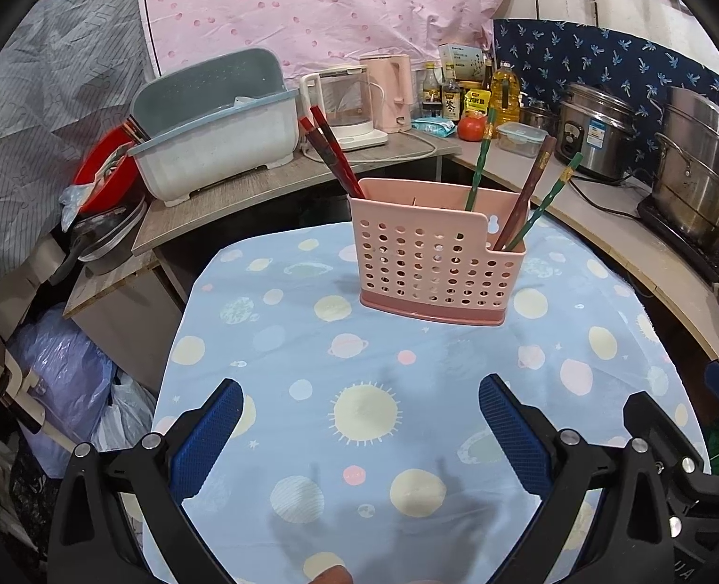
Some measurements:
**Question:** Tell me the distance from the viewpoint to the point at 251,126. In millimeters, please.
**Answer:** 513

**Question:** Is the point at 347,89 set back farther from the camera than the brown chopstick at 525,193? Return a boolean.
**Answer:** true

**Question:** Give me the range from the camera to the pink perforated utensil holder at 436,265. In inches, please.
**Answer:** 11.3

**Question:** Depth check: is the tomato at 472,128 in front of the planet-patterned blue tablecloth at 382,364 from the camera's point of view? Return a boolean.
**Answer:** false

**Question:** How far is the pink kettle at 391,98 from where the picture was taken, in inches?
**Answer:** 26.7

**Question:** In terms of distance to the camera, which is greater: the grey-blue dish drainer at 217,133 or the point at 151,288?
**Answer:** point at 151,288

